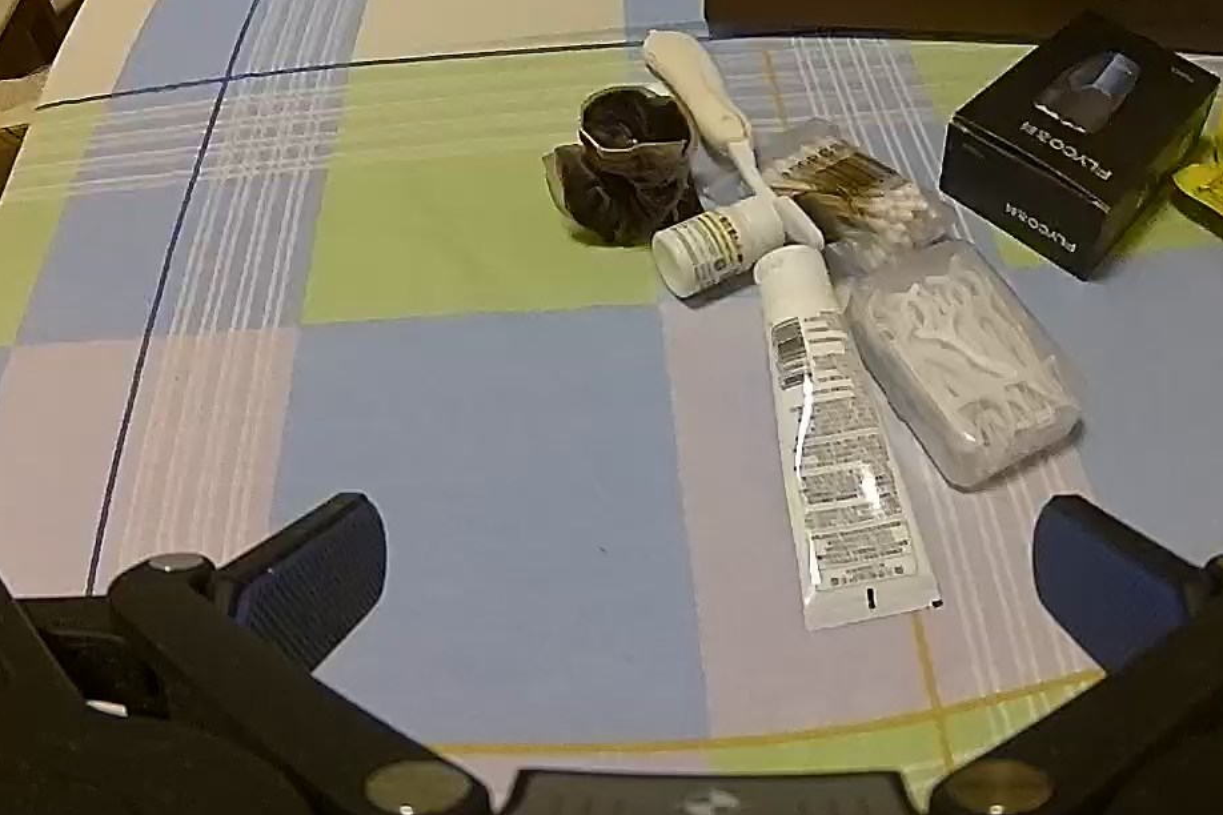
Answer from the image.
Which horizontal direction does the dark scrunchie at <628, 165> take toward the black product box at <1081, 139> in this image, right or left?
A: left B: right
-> B
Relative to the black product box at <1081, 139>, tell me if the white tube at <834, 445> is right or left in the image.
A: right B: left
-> B
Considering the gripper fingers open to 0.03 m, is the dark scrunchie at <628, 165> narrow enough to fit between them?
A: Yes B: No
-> B
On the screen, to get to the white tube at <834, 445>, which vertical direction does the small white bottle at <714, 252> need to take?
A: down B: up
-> A
